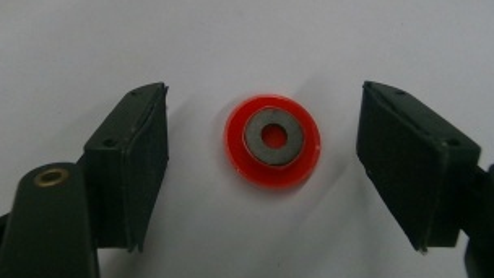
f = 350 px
est. distance the red wheel @ (272,139) to the red disc @ (272,176): 11 mm.
the red disc @ (272,176) depth value: 105 mm.
the red wheel @ (272,139) width across: 29 mm.
